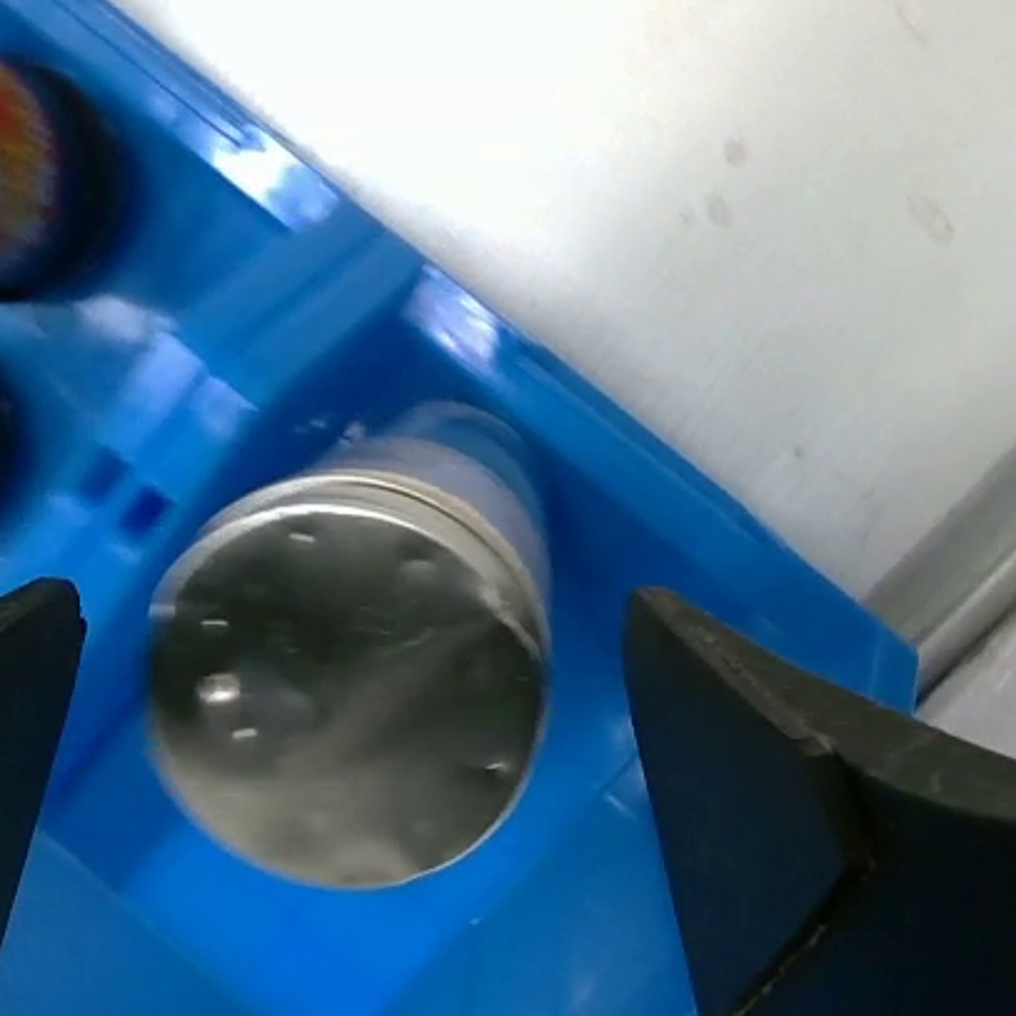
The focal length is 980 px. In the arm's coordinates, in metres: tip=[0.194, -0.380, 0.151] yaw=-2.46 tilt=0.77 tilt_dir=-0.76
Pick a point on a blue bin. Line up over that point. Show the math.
Blue bin: pixel (263, 323)
Going straight down, the gripper lands at: (345, 606)
Gap right in the image: about -0.022 m
Gap up in the image: about 0.045 m
Image right, in the arm's axes = (cos(yaw), sin(yaw)) = (cos(-2.46), sin(-2.46)) = (-0.777, -0.630)
Image up, in the arm's axes = (-sin(yaw), cos(yaw)) = (0.630, -0.777)
Move = gap right * image right + gap up * image up = -0.022 * (-0.777, -0.630) + 0.045 * (0.630, -0.777) = (0.045, -0.021) m
Target = tip + move = (0.194, -0.380) + (0.045, -0.021) = (0.239, -0.401) m
Distance to move = sqrt(0.045^2 + (-0.021)^2) = 0.050 m
Lined up already (within 0.02 m)? 0.050 >= 0.02, so no
